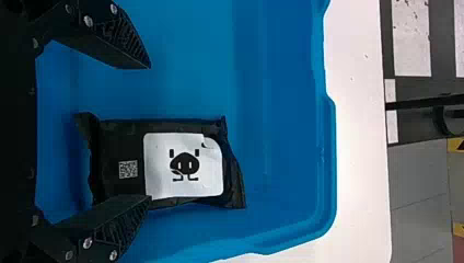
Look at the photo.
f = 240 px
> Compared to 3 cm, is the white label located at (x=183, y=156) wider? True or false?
True.
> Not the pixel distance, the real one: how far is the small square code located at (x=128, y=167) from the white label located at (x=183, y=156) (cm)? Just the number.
4.4
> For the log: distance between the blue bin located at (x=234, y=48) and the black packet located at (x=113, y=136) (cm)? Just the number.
15.1
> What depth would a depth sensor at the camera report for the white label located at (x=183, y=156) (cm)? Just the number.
20.2
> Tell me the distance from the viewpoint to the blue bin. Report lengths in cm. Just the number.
25.6
